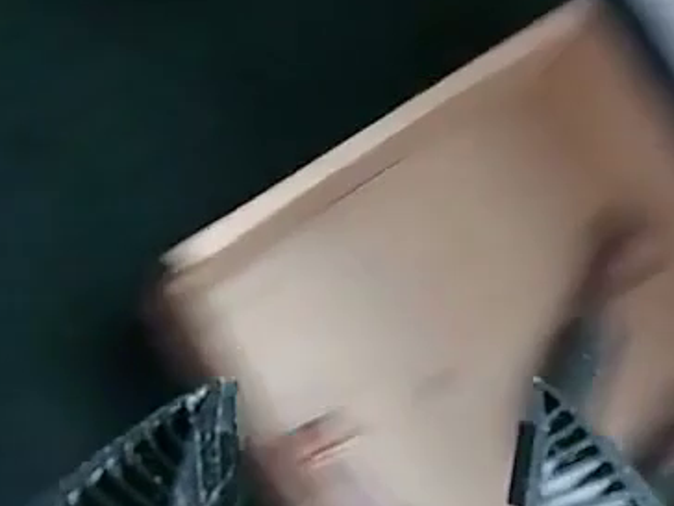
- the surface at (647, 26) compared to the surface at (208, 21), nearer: The surface at (208, 21).
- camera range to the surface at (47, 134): 0.25 m.
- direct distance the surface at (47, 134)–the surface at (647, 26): 0.25 m.
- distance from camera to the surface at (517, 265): 0.29 m.
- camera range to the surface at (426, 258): 0.28 m.
